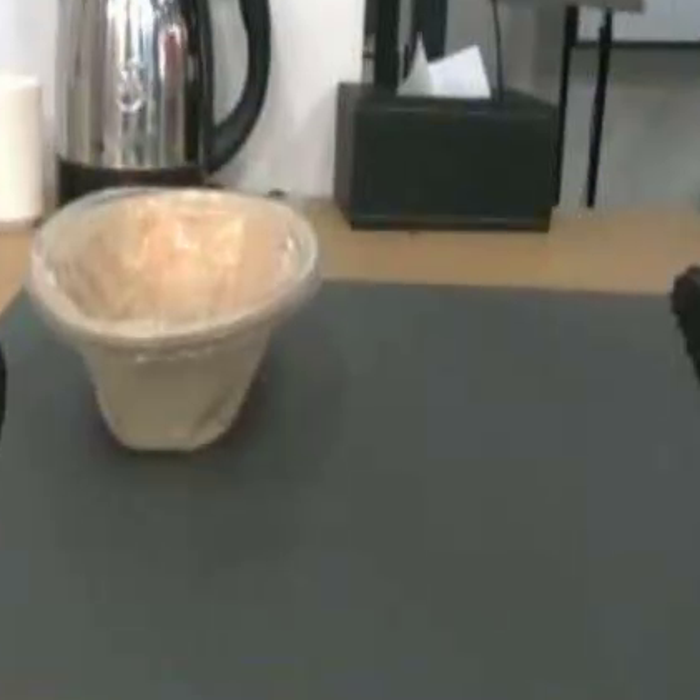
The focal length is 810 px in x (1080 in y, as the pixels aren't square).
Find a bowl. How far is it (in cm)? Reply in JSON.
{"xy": [170, 288], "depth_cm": 48.9}
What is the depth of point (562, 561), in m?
0.312
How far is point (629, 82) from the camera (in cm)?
280.6
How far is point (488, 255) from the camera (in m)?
0.701
